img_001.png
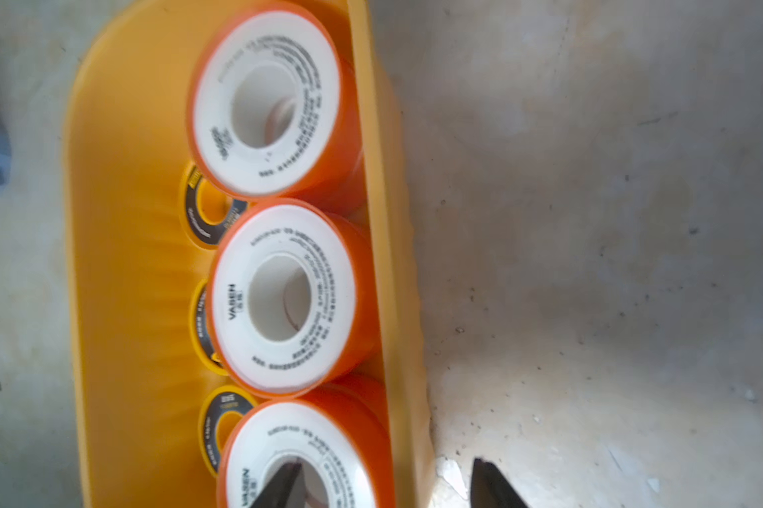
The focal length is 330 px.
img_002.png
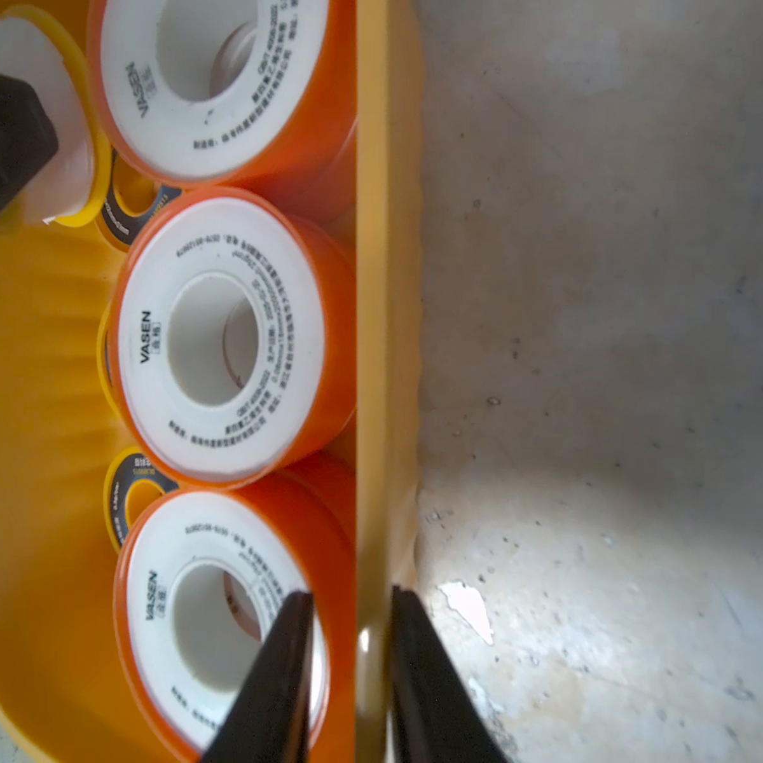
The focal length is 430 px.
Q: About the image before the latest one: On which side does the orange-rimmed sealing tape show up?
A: left
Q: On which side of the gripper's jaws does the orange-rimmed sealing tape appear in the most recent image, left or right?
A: left
